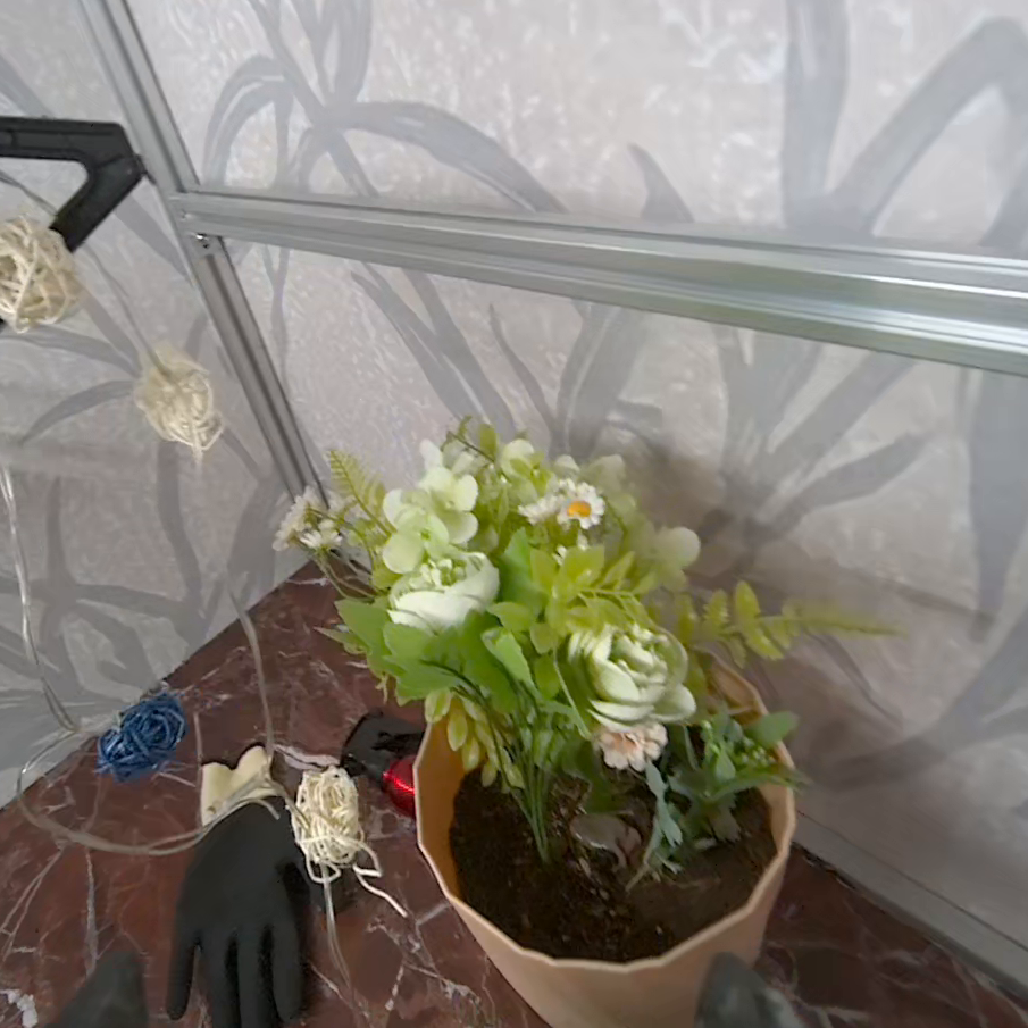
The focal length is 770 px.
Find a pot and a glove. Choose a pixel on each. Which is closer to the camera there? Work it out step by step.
Pot: pixel (602, 1003), depth ≈ 36.9 cm
Glove: pixel (239, 903), depth ≈ 58.7 cm
Compare the depths: 36.9 < 58.7
Answer: pot
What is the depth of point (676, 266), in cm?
35.3
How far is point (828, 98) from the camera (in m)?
0.305
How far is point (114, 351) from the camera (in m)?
0.770
